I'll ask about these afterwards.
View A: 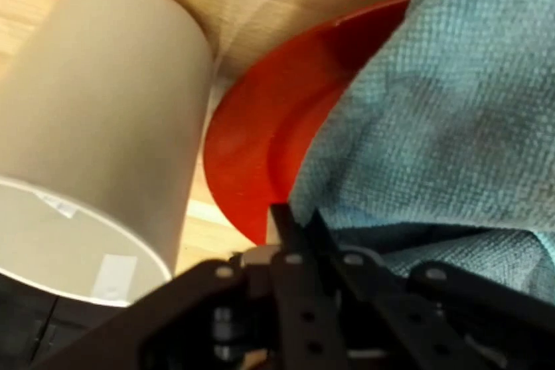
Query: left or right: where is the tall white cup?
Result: left
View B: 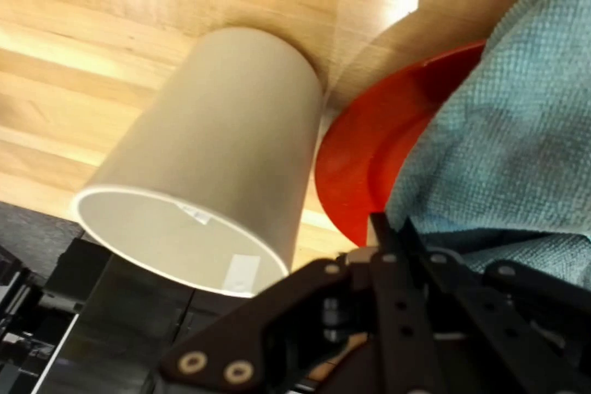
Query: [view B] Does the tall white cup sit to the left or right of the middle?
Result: left
